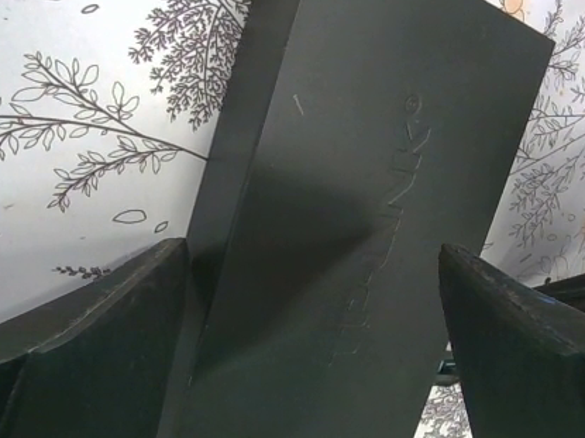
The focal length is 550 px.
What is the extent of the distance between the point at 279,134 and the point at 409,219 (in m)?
0.055

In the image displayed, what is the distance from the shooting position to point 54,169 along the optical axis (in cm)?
13.7

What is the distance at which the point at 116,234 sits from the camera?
0.150m

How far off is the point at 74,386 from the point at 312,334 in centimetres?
8.7

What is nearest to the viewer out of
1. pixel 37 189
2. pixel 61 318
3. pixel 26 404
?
pixel 26 404

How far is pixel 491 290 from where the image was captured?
0.345 ft

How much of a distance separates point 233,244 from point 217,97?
0.137ft

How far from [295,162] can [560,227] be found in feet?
0.580

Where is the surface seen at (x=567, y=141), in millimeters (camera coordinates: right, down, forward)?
(124, -35, 241)

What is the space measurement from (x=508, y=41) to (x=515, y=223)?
3.92 inches

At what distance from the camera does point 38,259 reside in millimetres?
143

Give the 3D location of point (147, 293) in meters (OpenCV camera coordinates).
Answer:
(-0.030, 0.015, 0.117)

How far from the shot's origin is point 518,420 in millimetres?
91

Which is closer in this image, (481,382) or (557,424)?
(557,424)

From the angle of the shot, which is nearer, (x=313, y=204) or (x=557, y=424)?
(x=557, y=424)

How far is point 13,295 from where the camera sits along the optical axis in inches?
5.60

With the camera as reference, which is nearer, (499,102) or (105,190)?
(105,190)

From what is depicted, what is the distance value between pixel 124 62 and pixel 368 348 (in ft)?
0.366

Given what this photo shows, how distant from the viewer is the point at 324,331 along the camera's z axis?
0.165 meters

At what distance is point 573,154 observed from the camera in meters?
0.246

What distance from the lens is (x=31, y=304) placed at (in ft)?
0.477

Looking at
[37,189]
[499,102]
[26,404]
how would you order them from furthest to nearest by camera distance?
1. [499,102]
2. [37,189]
3. [26,404]

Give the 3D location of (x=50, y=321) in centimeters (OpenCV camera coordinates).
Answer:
(-3.9, 1.7, 9.2)
